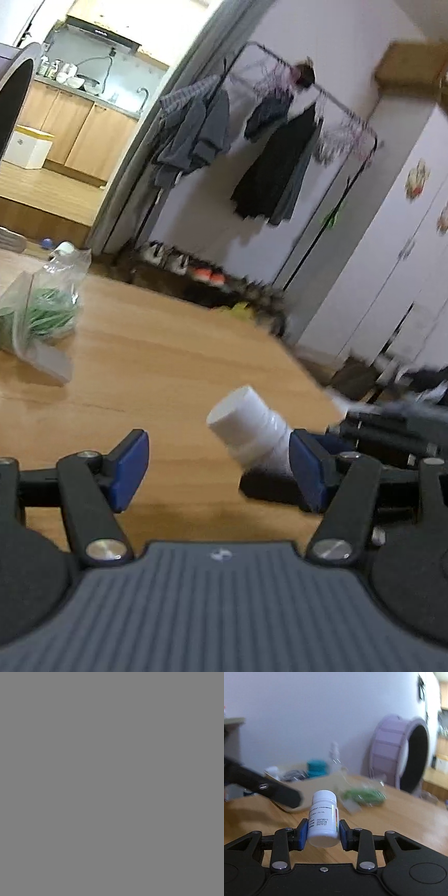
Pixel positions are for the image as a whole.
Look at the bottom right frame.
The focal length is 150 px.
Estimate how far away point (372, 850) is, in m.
0.072
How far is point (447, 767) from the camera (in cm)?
227.5
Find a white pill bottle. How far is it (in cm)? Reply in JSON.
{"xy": [324, 816], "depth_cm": 13.5}
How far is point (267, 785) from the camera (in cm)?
13.3
